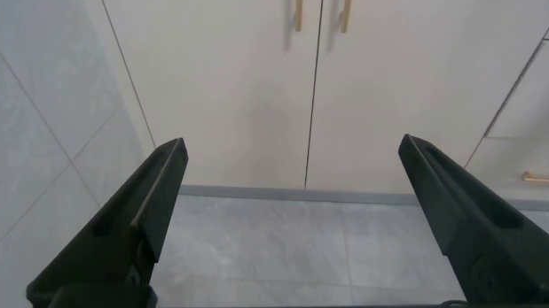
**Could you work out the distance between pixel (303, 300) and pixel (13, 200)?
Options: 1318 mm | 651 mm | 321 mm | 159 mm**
651 mm

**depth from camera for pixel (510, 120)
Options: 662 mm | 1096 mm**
662 mm

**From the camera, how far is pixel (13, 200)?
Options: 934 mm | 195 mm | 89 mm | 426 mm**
426 mm

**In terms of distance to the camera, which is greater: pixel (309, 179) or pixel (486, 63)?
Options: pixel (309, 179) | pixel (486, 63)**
pixel (309, 179)

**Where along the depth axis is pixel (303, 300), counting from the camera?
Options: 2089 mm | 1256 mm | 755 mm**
755 mm

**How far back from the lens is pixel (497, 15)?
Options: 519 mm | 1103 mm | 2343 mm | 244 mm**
519 mm

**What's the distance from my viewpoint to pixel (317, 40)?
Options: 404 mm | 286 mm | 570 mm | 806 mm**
570 mm

